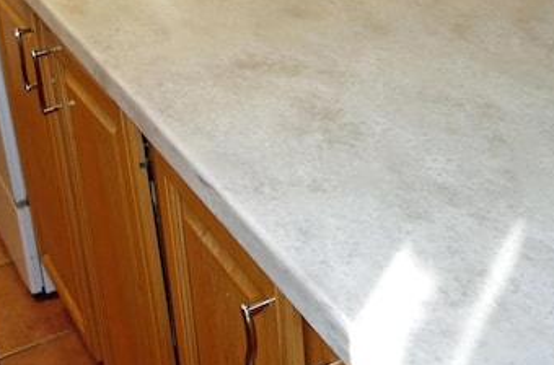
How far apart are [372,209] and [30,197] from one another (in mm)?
1336

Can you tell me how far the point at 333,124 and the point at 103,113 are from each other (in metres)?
0.44

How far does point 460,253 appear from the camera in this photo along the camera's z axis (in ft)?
2.65

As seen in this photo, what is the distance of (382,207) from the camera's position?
0.87m

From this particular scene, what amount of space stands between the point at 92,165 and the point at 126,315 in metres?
0.24

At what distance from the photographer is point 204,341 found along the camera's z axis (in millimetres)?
1219

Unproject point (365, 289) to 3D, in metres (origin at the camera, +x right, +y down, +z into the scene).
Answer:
(0.07, 0.08, 0.78)

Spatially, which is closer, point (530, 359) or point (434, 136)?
point (530, 359)

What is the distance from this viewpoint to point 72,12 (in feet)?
4.44

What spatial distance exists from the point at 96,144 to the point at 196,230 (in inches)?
13.9

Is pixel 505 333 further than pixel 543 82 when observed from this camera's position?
No

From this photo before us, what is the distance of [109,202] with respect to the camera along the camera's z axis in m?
1.46

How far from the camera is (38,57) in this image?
1574 mm

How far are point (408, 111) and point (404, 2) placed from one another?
1.06 ft

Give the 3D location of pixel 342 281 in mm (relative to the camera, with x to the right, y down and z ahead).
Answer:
(52, 77, 790)

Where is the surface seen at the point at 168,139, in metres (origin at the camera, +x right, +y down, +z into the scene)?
(-0.11, -0.04, 1.02)

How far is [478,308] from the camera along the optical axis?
75cm

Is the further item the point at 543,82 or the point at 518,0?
the point at 518,0

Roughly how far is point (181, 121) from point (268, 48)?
0.20m

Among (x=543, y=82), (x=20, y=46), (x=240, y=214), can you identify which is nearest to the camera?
(x=240, y=214)

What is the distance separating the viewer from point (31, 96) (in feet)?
5.81

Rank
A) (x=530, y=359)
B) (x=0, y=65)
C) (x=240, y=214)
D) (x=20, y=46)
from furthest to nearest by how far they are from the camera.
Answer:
(x=0, y=65) → (x=20, y=46) → (x=240, y=214) → (x=530, y=359)

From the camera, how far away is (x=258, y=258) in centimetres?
87
